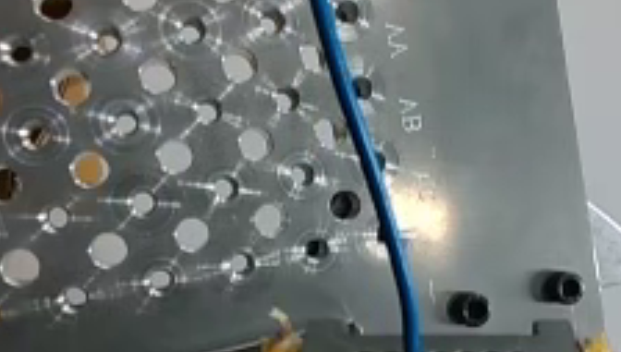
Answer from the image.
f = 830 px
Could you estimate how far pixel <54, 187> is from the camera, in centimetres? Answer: 21.0 cm.
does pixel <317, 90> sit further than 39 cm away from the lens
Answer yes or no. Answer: No.
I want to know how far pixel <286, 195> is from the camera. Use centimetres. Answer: 22.0 cm.
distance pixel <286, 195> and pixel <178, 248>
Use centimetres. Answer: 3.0 cm.
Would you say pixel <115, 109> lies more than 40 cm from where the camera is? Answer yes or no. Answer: No.
